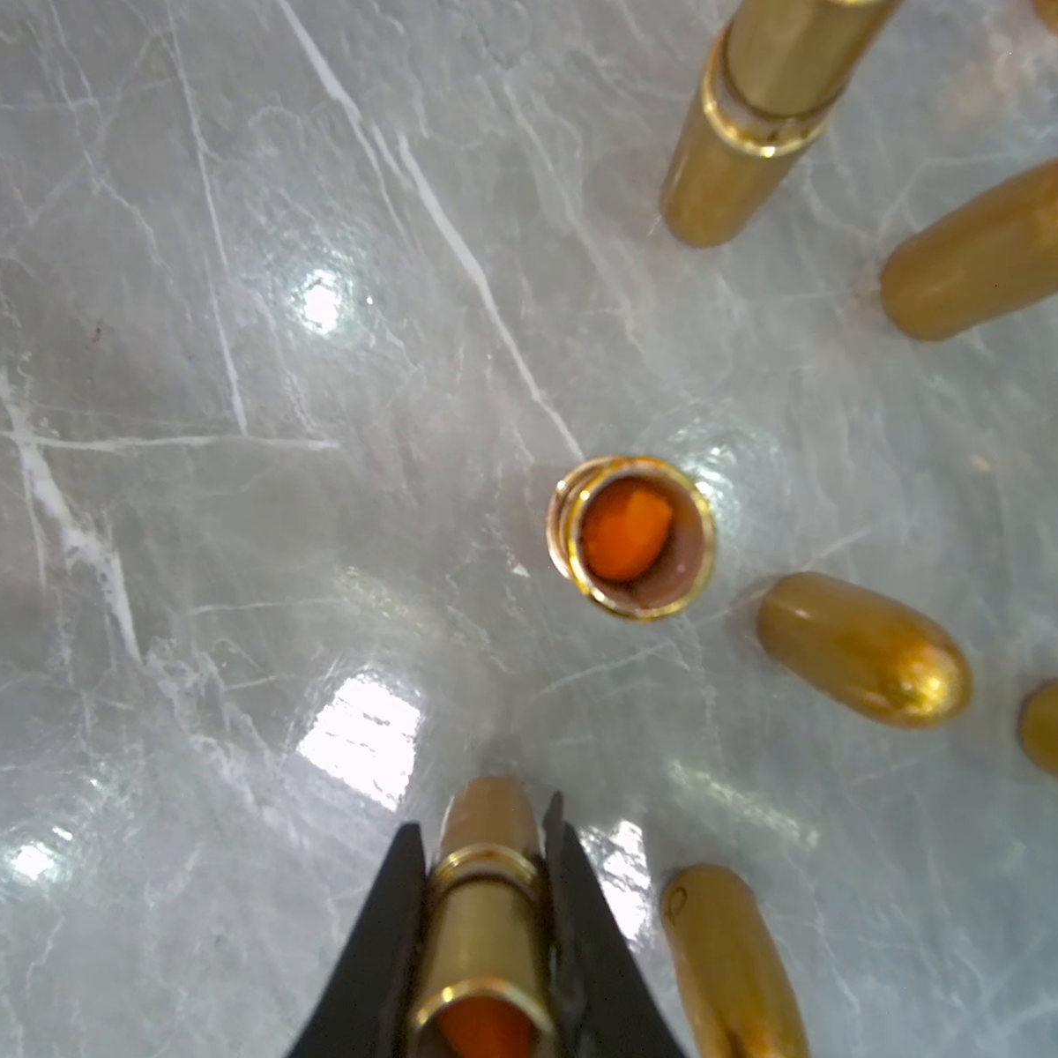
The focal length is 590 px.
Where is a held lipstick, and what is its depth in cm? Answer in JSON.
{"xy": [487, 926], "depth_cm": 6.8}
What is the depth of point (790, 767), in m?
0.120
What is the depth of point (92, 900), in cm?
13.5
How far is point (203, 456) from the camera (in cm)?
12.9
